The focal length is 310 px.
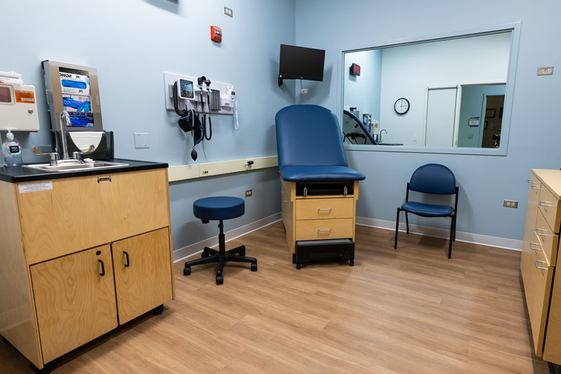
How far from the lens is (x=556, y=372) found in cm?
138

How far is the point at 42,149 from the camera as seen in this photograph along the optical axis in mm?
2026

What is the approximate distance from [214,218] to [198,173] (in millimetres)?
653

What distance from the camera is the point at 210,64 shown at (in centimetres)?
305

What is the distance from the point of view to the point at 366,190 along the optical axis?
150 inches

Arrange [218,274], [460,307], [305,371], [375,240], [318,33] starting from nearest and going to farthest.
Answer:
[305,371] < [460,307] < [218,274] < [375,240] < [318,33]

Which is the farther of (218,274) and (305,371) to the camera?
(218,274)

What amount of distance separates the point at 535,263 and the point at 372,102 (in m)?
4.61

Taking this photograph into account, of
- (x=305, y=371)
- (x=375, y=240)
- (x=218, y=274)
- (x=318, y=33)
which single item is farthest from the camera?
(x=318, y=33)

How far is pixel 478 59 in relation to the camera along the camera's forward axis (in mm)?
4936

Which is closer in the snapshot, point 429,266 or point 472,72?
point 429,266

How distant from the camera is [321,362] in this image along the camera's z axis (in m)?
1.59

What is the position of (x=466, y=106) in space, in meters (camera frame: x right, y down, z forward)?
(3.47, -1.49, 5.44)

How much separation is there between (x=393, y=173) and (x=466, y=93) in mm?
3104

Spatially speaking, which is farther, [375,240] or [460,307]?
[375,240]

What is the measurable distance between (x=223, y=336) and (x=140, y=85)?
1.95 meters

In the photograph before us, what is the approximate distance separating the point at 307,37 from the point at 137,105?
8.28 feet

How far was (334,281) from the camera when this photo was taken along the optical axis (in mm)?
2474

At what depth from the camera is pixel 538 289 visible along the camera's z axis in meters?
1.49

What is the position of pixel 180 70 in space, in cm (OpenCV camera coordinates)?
(-86, -102, 279)

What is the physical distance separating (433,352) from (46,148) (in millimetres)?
2579

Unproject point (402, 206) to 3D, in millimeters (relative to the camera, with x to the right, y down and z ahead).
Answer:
(1237, 196, 3002)

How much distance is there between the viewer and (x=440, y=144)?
569 cm
